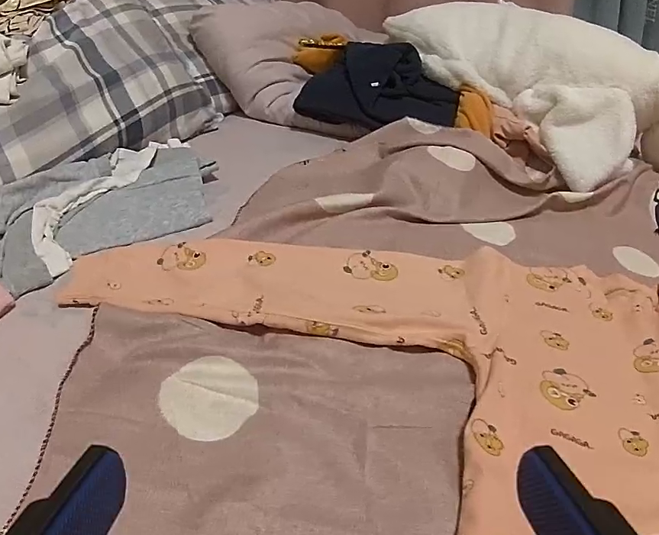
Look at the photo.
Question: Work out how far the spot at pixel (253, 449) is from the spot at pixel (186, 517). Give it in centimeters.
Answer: 5.5

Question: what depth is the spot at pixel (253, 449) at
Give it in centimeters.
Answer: 23.6

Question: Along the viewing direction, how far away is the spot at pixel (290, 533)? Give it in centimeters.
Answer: 19.4

